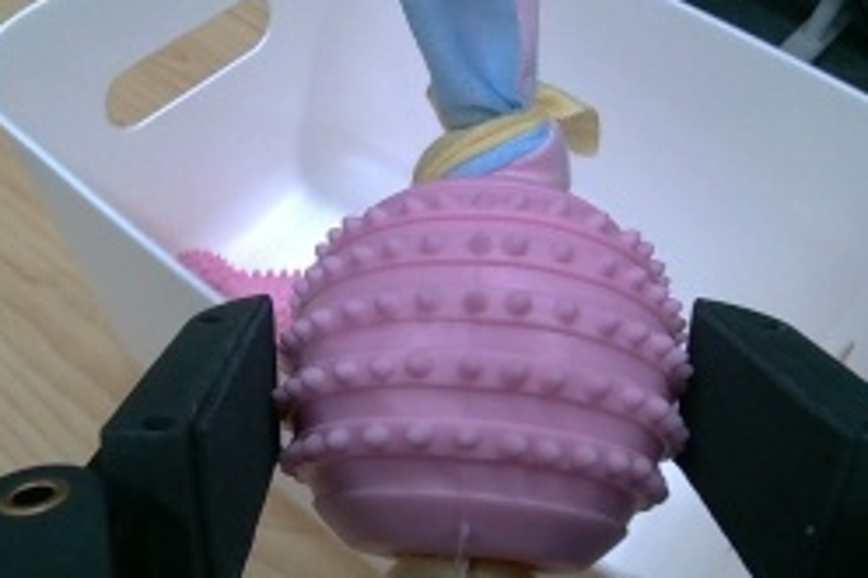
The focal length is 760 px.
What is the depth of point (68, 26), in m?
0.24
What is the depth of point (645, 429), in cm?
8.7
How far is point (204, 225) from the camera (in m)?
0.35
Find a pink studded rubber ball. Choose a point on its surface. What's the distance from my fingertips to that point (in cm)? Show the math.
Where the fingertips would meet: at (479, 373), depth ≈ 11.2 cm
Pink studded rubber ball: at (484, 355), depth ≈ 8.1 cm
Forward = object depth − fingertip depth = 8.1 − 11.2 = -3.1 cm
Right of the fingertips ≈ -0.2 cm
Down from the fingertips ≈ -0.4 cm
Distance = √(forward² + right² + down²) = √((-3.1)² + (-0.2)² + (-0.4)²) = 3.1 cm
